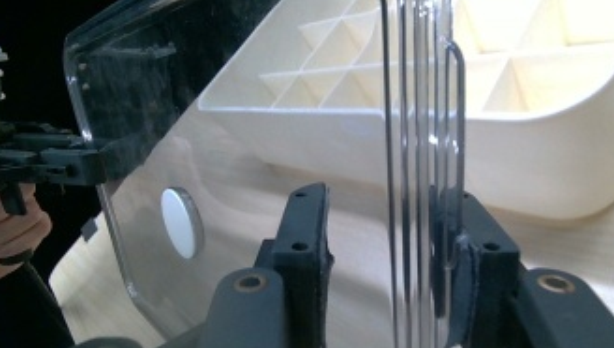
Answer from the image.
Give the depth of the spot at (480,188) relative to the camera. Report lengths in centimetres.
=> Depth: 18.8 centimeters.
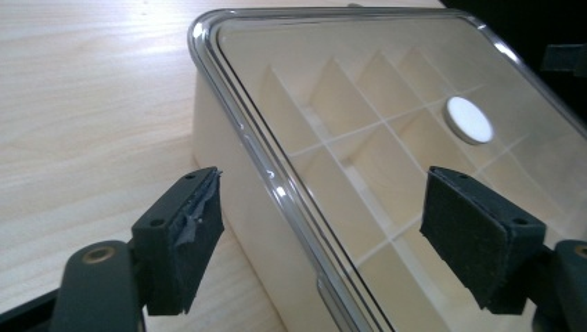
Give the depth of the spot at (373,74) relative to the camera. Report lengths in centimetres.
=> Depth: 26.4 centimeters.
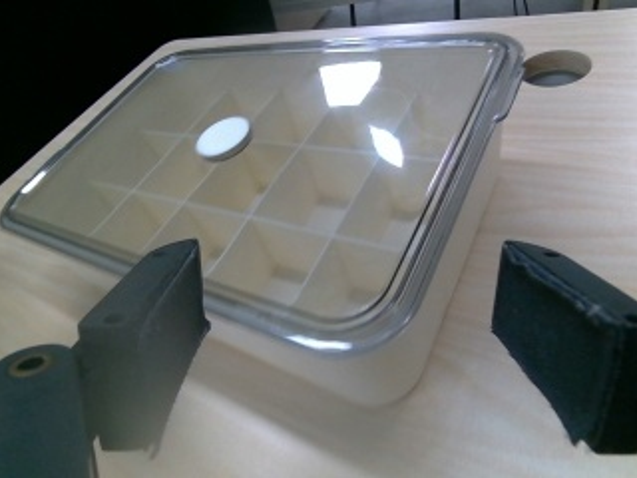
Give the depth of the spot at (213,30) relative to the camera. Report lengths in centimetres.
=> Depth: 122.3 centimeters.
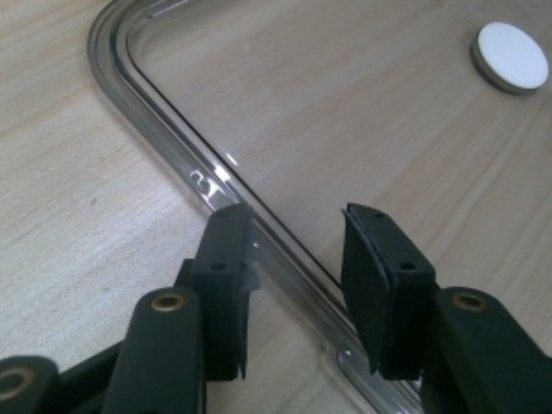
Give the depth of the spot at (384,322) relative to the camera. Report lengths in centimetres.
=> Depth: 7.5 centimeters.
